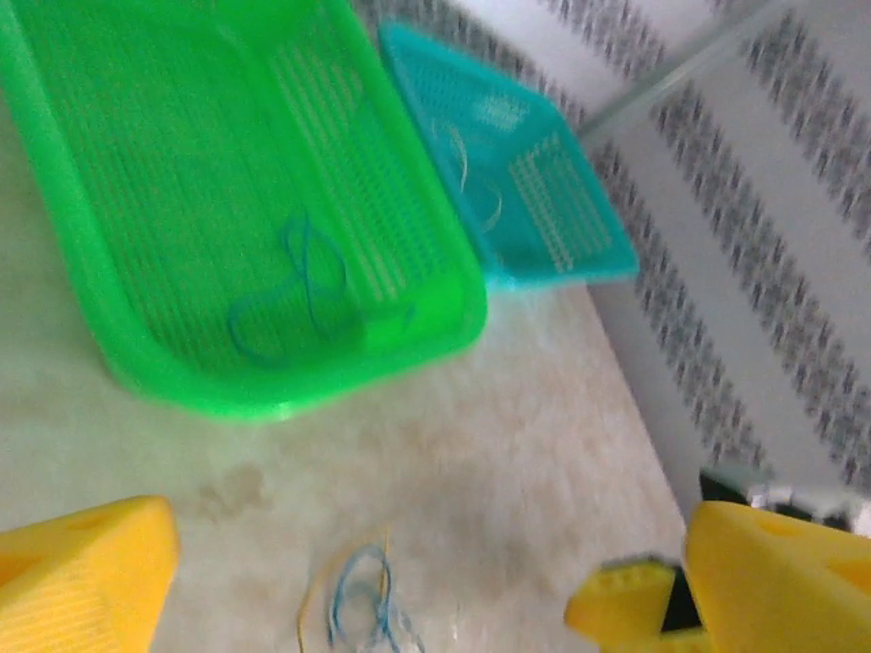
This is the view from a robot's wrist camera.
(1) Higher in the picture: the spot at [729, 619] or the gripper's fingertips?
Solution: the gripper's fingertips
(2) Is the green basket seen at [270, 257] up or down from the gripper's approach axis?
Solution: down
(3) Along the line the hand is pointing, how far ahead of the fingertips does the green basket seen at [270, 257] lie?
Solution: about 29.9 cm
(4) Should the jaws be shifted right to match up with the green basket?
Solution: no
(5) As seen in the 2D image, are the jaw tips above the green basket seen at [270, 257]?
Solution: no
